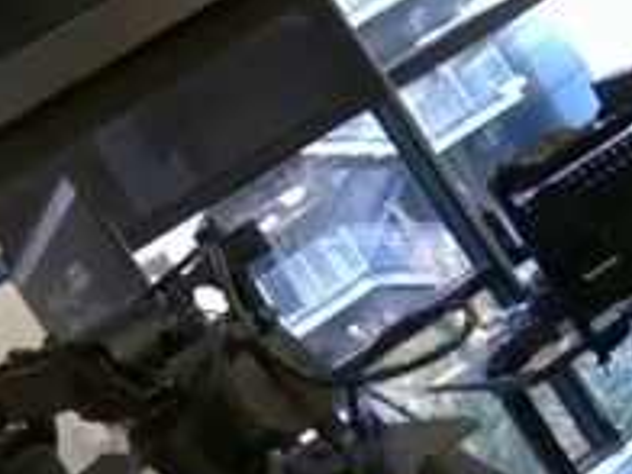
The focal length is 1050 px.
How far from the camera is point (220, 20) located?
3.775 meters

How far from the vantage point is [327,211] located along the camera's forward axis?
379.0 cm

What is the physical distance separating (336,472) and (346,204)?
3.243m

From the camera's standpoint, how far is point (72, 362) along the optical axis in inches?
23.95

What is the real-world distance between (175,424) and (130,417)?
0.028m

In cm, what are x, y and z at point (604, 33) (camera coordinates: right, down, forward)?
(105.2, -74.4, 408.2)

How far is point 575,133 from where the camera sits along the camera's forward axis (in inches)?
101.67

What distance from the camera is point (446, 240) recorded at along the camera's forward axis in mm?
3850

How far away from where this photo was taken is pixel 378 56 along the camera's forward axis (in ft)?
12.798

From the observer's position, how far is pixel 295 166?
378.0 centimetres

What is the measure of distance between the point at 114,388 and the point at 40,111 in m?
3.170

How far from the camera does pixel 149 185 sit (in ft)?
11.988

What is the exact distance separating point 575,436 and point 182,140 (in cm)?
169.5

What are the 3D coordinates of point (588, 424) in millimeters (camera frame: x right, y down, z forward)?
(918, 644, 3653)

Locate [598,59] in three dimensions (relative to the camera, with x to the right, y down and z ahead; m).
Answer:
(1.026, -0.647, 4.063)

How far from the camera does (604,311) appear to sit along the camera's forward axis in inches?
100.90
